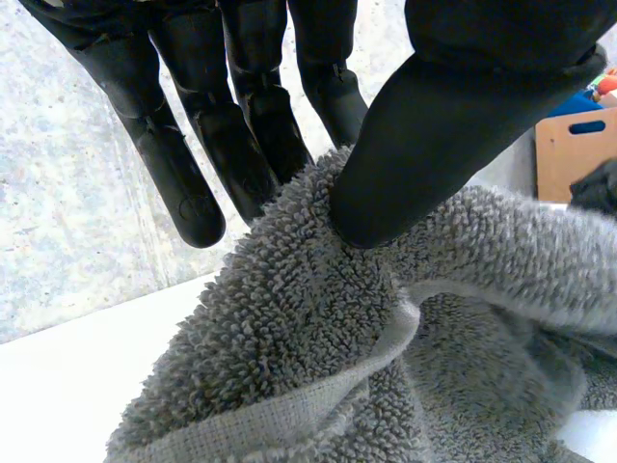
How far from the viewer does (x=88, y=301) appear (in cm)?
56.2

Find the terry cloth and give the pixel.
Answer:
[308,367]

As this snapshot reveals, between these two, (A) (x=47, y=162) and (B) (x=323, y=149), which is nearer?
(A) (x=47, y=162)

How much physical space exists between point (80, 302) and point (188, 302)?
16.2 cm

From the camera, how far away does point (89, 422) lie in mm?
312

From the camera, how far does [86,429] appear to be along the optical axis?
0.999 feet

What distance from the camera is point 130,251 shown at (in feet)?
1.937

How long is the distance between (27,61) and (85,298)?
0.334 metres

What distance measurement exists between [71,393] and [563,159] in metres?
1.259

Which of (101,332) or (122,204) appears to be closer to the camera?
(101,332)

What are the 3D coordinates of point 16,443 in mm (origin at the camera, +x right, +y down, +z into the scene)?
(-234, 167, 301)

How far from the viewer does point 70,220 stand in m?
0.542

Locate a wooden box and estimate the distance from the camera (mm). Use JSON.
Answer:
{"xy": [577, 146], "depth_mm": 1048}

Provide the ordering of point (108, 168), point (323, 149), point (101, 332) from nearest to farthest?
point (101, 332), point (108, 168), point (323, 149)

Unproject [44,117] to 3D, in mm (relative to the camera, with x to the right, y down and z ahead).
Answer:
(-363, -161, 514)

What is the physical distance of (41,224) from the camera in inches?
20.59

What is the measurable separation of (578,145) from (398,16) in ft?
2.059

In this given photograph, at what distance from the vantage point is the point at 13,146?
1.636 feet

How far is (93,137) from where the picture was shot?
1.798 feet
